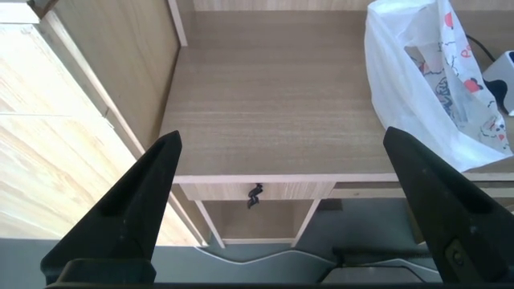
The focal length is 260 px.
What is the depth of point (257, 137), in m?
0.465
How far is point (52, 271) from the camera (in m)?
0.065
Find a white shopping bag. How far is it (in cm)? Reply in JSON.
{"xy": [432, 99], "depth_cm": 37.5}
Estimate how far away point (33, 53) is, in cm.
25.8
